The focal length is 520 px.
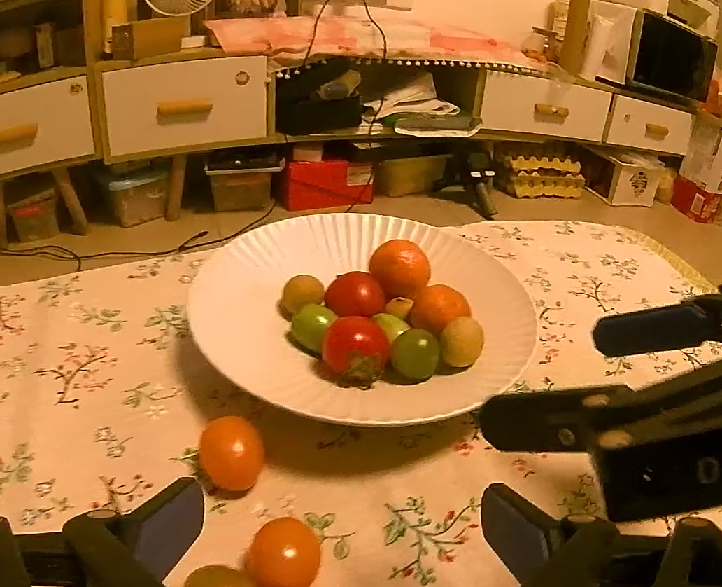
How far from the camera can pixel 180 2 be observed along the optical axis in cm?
103.0

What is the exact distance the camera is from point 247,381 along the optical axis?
248 millimetres

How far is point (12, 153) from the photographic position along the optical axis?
3.070 feet

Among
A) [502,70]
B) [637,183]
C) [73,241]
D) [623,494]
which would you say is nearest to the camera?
[623,494]

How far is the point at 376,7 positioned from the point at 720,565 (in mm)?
1513

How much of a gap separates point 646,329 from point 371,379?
0.475 ft

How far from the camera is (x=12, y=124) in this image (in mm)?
903

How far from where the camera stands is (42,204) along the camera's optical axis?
1.06 meters

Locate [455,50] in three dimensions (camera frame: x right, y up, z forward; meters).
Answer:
(0.240, 0.622, 1.207)

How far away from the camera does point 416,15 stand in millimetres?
1370

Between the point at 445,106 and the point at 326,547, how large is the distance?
1240 mm

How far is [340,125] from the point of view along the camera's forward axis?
119.4 centimetres

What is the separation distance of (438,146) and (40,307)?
3.946ft

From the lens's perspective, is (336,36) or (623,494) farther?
(336,36)

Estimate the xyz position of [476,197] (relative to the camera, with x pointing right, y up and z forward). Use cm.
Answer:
(30.6, 26.0, 135.9)

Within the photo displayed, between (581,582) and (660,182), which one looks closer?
(581,582)

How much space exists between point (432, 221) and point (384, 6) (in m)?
0.65

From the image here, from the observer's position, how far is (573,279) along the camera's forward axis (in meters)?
0.43

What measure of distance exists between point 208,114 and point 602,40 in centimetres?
112.3

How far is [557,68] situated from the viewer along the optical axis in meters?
1.34

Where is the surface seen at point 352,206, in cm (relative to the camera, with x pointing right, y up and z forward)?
(-2.0, 21.0, 125.3)

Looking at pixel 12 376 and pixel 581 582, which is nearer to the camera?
pixel 581 582

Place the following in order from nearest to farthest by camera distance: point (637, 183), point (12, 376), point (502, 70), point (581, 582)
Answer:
point (581, 582) < point (12, 376) < point (502, 70) < point (637, 183)
